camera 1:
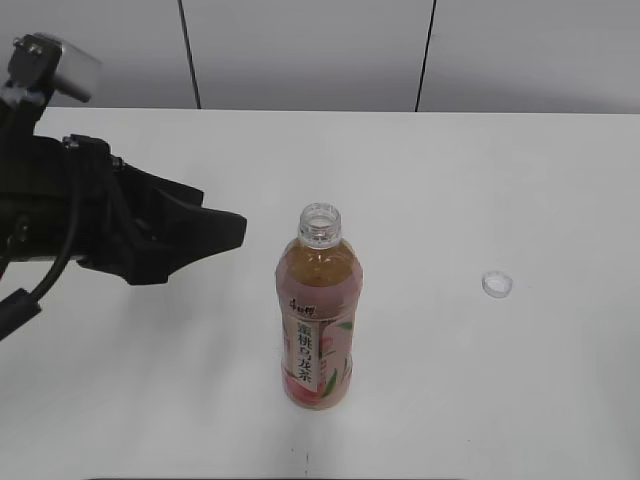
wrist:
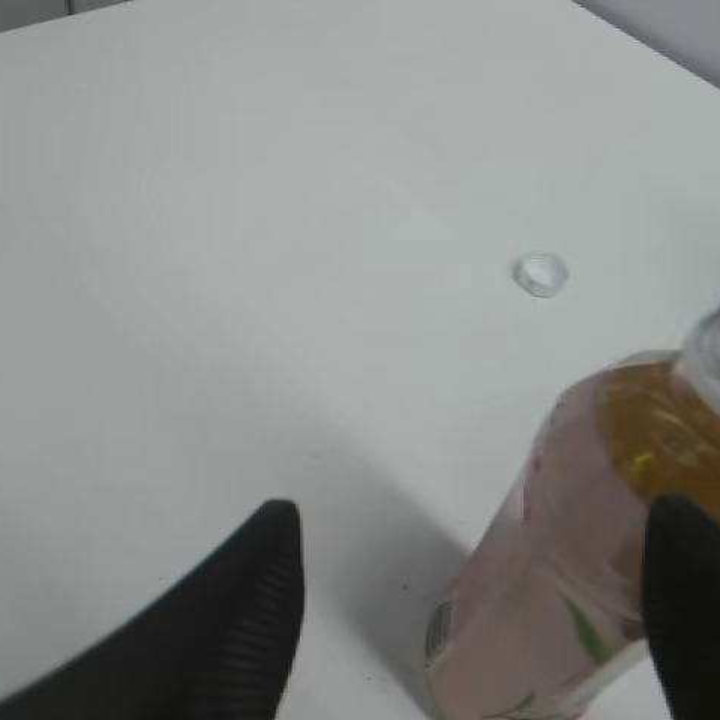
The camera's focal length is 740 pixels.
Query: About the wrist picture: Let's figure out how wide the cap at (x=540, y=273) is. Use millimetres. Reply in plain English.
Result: Looks like 36 millimetres.
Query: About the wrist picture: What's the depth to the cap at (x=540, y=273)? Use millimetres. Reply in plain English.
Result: 457 millimetres or so.
